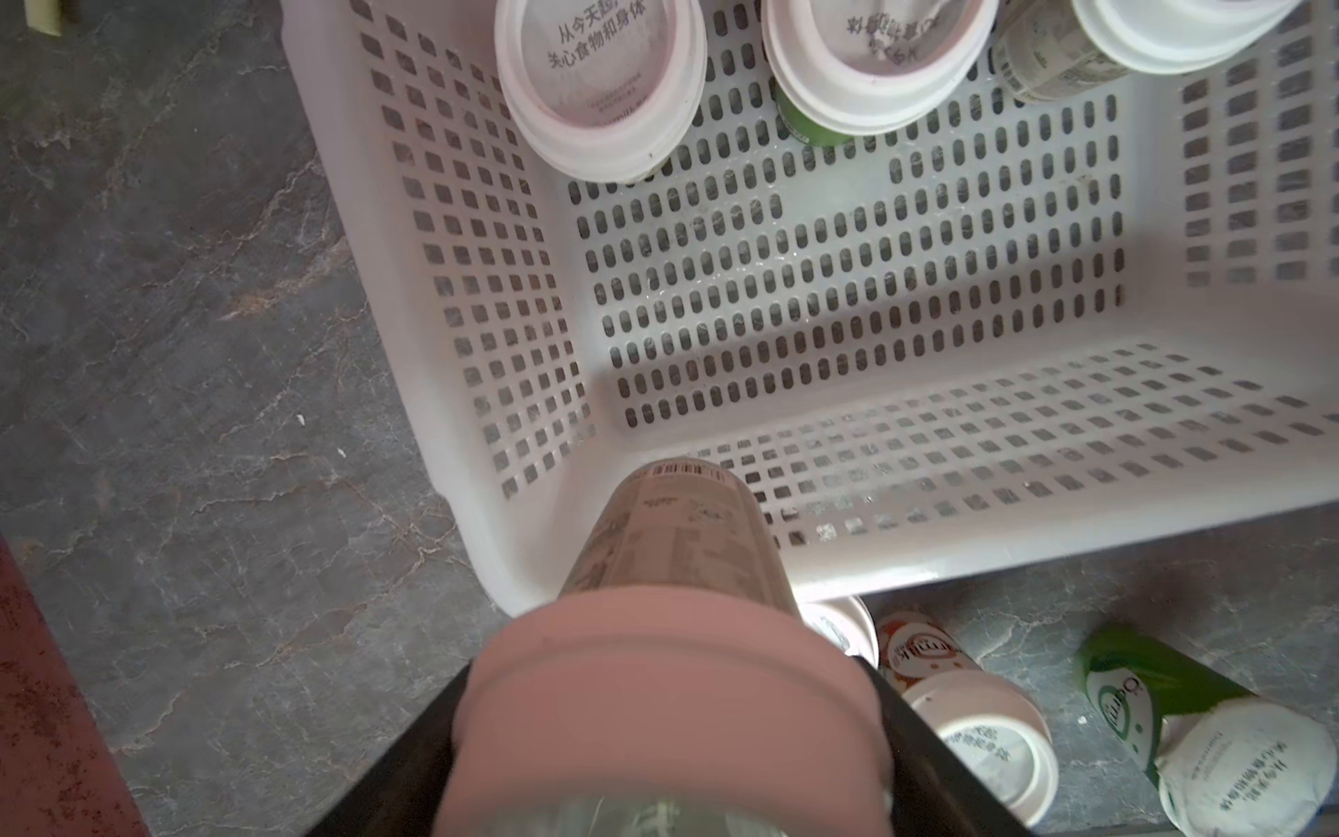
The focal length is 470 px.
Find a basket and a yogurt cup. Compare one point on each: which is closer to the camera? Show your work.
Basket: at (987, 329), depth: about 23.5 cm
Yogurt cup: at (602, 68), depth: about 16.1 cm
Depths: 16.1 < 23.5
Answer: yogurt cup
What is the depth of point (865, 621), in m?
0.200
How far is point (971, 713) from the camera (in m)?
0.196
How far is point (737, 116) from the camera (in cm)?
22.2
